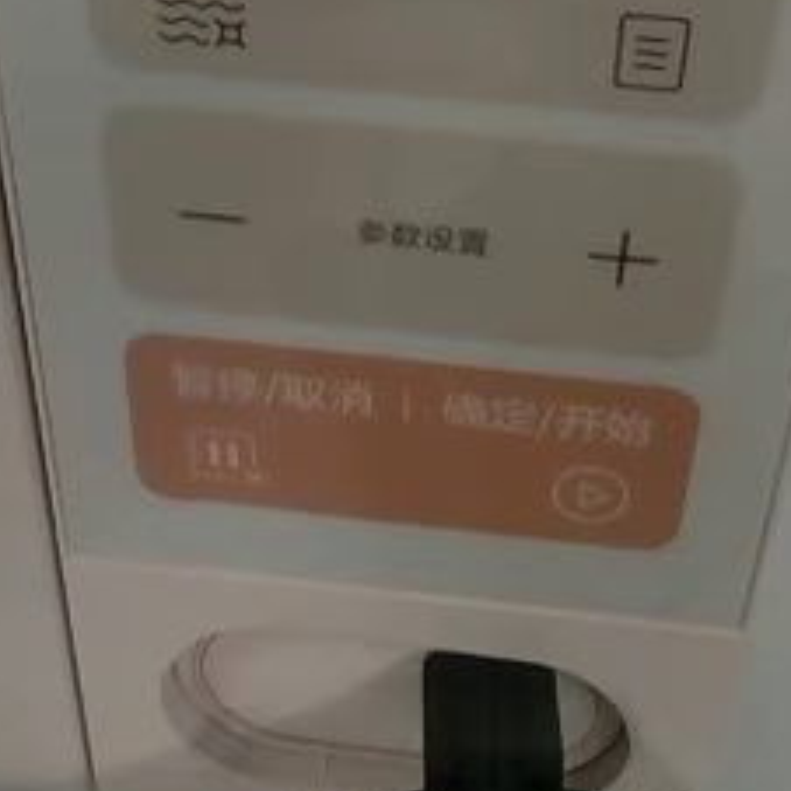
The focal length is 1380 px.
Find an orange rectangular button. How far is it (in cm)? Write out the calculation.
Position in the image: (407, 442)
Edges: (131, 412), (688, 472)
Size in pixels = sqrt((688 - 131)**2 + (472 - 412)**2) = 560 px
Actual size ~ 5.8 cm
Depth = focal length * actual size / size in pixels = 1380 * 5.8 / 560 = 14.3 cm
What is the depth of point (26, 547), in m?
0.161
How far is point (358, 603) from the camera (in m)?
0.158
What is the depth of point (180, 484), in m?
0.151
